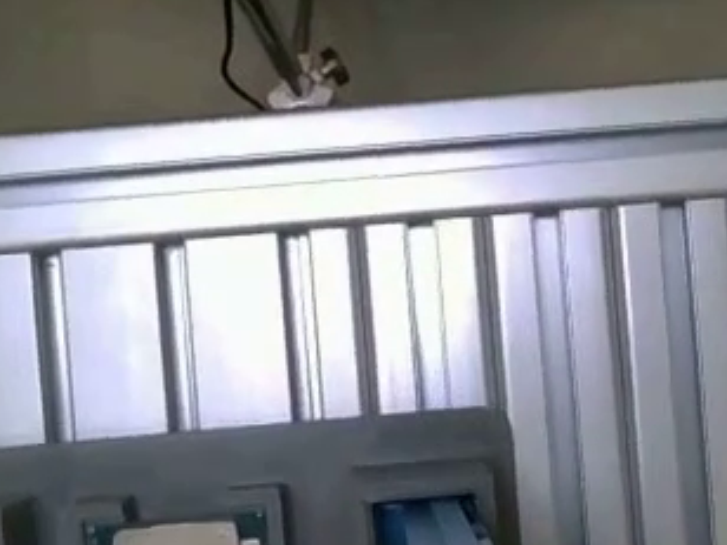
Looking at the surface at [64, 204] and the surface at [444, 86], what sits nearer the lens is the surface at [64, 204].
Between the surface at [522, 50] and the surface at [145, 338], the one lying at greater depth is the surface at [522, 50].
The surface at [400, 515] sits 0.24 meters from the camera.
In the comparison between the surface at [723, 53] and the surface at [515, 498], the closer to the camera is the surface at [515, 498].
